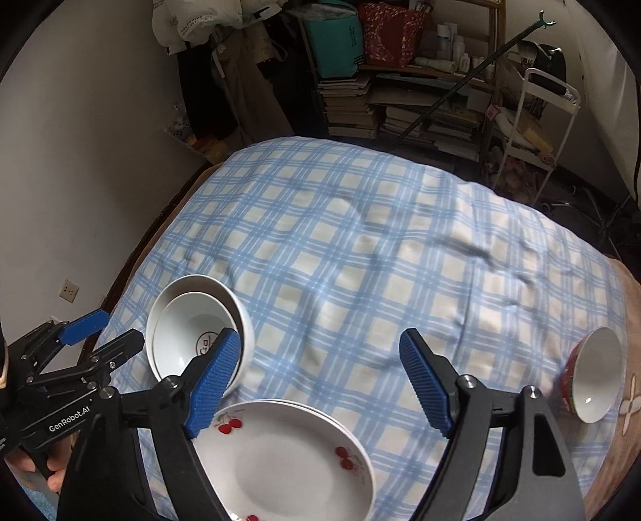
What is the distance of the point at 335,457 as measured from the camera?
0.613 feet

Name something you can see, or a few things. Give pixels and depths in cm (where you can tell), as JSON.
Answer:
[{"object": "stacked plates", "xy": [288, 460], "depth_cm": 19.3}, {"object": "blue-and-white checked cloth", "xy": [361, 256], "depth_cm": 29.4}, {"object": "small bowl", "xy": [593, 376]}]

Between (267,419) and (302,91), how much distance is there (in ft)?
3.690

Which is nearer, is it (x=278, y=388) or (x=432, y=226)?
(x=278, y=388)

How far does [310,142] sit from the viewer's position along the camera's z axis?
45.6 cm

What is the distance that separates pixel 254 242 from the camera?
0.332 meters

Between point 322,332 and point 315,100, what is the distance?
3.151 feet

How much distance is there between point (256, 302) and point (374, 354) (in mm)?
146

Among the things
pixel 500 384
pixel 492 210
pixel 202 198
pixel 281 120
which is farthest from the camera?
pixel 281 120

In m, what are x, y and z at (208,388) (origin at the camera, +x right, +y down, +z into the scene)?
(-0.042, 0.047, 0.080)

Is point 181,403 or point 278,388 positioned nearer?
point 181,403

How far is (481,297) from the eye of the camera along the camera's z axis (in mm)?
236

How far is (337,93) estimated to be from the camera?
30.55 inches

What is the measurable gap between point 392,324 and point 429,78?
86.9 cm

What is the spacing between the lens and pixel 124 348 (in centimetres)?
12.7

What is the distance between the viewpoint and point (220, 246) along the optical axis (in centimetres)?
34.2

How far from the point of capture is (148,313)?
32.7 centimetres

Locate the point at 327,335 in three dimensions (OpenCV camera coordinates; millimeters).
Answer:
(8, 72, 250)
